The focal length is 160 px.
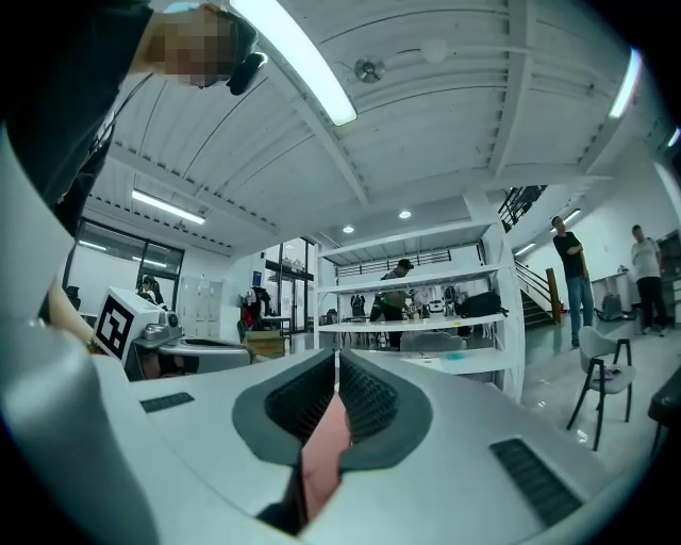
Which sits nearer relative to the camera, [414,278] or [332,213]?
[414,278]

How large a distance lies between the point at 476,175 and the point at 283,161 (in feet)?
8.63

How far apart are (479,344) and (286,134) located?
177.03 inches

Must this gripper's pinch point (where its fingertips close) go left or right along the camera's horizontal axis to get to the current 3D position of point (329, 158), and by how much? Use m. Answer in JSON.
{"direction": "left", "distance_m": 0.119}

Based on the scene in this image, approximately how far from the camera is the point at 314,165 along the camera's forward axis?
1.83m

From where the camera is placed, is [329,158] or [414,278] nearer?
[414,278]

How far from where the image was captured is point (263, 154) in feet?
5.16

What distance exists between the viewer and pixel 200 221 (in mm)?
2087

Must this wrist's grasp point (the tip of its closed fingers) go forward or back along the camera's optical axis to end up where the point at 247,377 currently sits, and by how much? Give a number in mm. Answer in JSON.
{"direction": "back", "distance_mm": 47}

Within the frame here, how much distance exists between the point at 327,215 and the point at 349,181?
3.199 ft

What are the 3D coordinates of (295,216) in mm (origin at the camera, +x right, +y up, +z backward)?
(-849, 1022, -2950)

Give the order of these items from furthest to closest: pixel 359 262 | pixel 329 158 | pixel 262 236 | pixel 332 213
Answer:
pixel 262 236 → pixel 332 213 → pixel 359 262 → pixel 329 158

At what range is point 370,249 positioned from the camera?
1.79 m

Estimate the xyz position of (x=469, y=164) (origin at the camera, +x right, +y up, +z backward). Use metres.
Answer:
(1.801, 1.463, -1.634)

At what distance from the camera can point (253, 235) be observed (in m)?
3.54

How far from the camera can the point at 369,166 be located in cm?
187.9

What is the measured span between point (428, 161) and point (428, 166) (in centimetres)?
9.8

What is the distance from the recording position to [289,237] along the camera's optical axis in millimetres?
3223

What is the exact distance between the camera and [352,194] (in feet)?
7.95

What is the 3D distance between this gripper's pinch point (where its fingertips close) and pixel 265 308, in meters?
4.86

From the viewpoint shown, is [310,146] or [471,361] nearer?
[471,361]

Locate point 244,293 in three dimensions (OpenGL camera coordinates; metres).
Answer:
(-2.667, -0.652, -4.113)

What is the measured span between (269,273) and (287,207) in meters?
3.05

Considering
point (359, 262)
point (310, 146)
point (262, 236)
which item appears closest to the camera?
point (310, 146)

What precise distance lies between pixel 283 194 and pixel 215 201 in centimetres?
112.4

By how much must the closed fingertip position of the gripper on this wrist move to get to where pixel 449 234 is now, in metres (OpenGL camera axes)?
(1.118, 0.410, -1.325)

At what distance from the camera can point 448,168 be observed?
1.79m
